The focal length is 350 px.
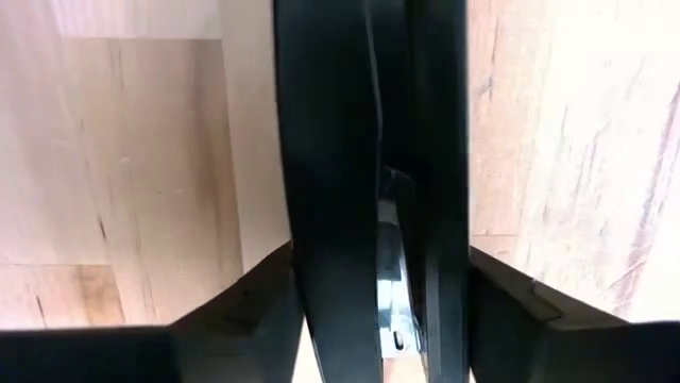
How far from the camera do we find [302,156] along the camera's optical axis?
6.6cm

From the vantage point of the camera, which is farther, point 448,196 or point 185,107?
point 185,107

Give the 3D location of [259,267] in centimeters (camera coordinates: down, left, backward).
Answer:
(1.8, 2.1, -8.2)

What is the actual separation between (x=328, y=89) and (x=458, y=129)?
0.02 meters

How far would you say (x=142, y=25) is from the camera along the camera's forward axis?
8.4 cm

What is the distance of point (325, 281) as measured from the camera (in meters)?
0.08

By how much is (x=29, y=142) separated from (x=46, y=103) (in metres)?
0.01

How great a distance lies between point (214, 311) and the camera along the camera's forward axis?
6.2 centimetres

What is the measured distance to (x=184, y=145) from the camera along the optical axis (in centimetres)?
9.3

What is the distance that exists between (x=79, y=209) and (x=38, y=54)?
0.137ft

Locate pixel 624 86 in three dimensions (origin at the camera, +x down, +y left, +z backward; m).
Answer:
(-0.027, -0.071, -0.087)

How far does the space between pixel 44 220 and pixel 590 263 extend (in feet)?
0.54

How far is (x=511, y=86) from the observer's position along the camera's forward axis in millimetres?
87

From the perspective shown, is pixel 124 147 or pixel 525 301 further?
pixel 124 147

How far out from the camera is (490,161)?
9.3cm

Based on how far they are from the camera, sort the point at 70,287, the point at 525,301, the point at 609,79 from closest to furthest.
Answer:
1. the point at 525,301
2. the point at 609,79
3. the point at 70,287

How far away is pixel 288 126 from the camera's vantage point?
65 mm

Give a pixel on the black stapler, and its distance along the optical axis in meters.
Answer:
(372, 160), 0.065 meters
